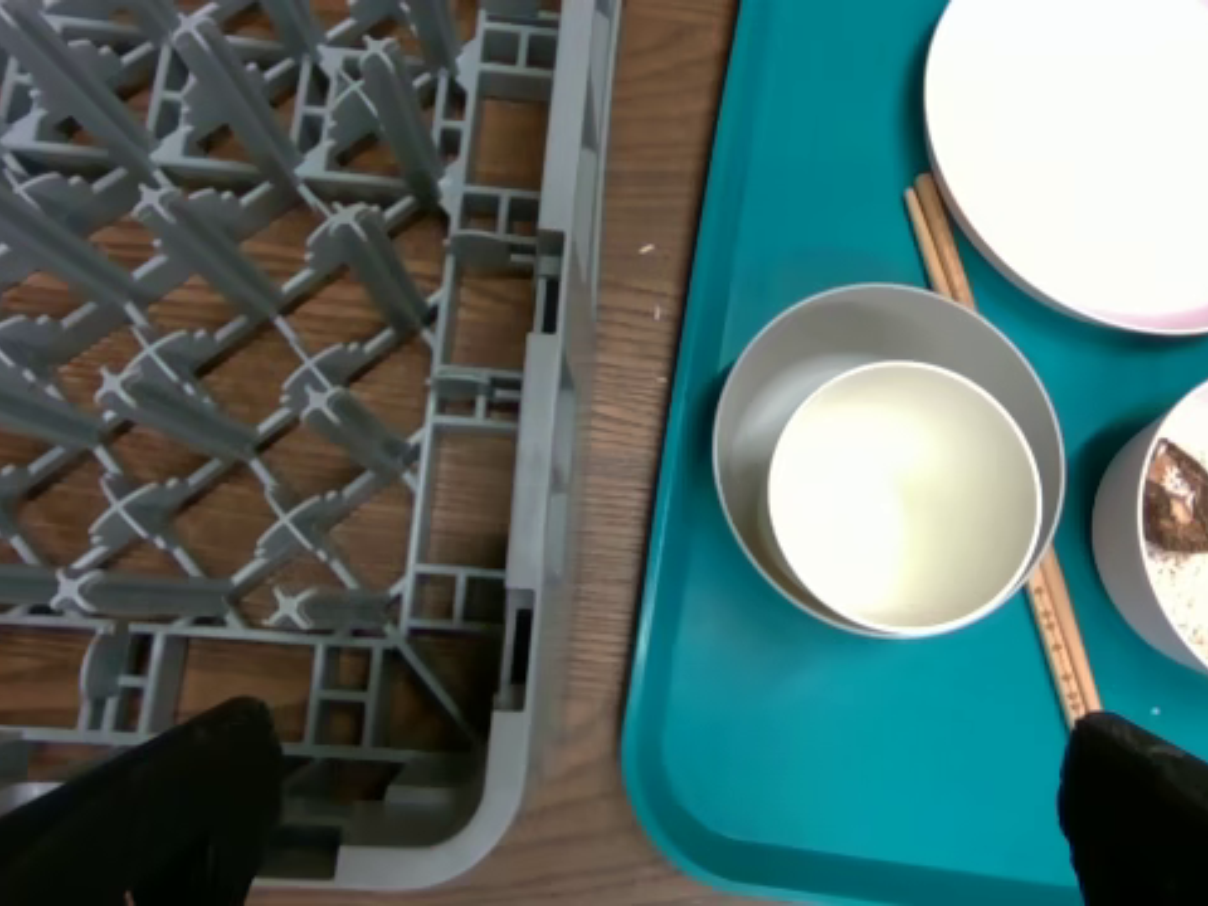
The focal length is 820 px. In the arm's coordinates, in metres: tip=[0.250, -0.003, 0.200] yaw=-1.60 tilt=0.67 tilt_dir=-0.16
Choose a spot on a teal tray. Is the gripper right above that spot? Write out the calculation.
Teal tray: pixel (841, 756)
Going straight down, the gripper lands at: (611, 665)
Error right in the picture ~ 0.084 m
Error up in the picture ~ -0.032 m
Picture right, in the arm's axes = (cos(yaw), sin(yaw)) = (cos(-1.60), sin(-1.60)) = (-0.029, -1.000)
Picture up, in the arm's axes = (-sin(yaw), cos(yaw)) = (1.000, -0.029)
Move = error right * picture right + error up * picture up = 0.084 * (-0.029, -1.000) + (-0.032) * (1.000, -0.029) = (-0.034, -0.083) m
Target = tip + move = (0.250, -0.003) + (-0.034, -0.083) = (0.216, -0.086) m
Distance to move = sqrt((-0.034)**2 + (-0.083)**2) = 0.090 m
Lined up (within 0.02 m)? 0.090 >= 0.02, so no
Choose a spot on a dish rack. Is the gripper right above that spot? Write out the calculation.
Dish rack: pixel (109, 137)
Going straight down, the gripper lands at: (611, 665)
Error right in the picture ~ -0.176 m
Error up in the picture ~ 0.174 m
Picture right, in the arm's axes = (cos(yaw), sin(yaw)) = (cos(-1.60), sin(-1.60)) = (-0.029, -1.000)
Picture up, in the arm's axes = (-sin(yaw), cos(yaw)) = (1.000, -0.029)
Move = error right * picture right + error up * picture up = -0.176 * (-0.029, -1.000) + 0.174 * (1.000, -0.029) = (0.179, 0.171) m
Target = tip + move = (0.250, -0.003) + (0.179, 0.171) = (0.429, 0.168) m
Distance to move = sqrt(0.179**2 + 0.171**2) = 0.248 m
Lined up (within 0.02 m)? 0.248 >= 0.02, so no
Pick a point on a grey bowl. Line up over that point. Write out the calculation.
Grey bowl: pixel (869, 323)
Going straight down, the gripper lands at: (611, 665)
Error right in the picture ~ 0.086 m
Error up in the picture ~ 0.120 m
Picture right, in the arm's axes = (cos(yaw), sin(yaw)) = (cos(-1.60), sin(-1.60)) = (-0.029, -1.000)
Picture up, in the arm's axes = (-sin(yaw), cos(yaw)) = (1.000, -0.029)
Move = error right * picture right + error up * picture up = 0.086 * (-0.029, -1.000) + 0.120 * (1.000, -0.029) = (0.118, -0.089) m
Target = tip + move = (0.250, -0.003) + (0.118, -0.089) = (0.368, -0.092) m
Distance to move = sqrt(0.118**2 + (-0.089)**2) = 0.148 m
Lined up before moving (within 0.02 m)? 0.148 >= 0.02, so no
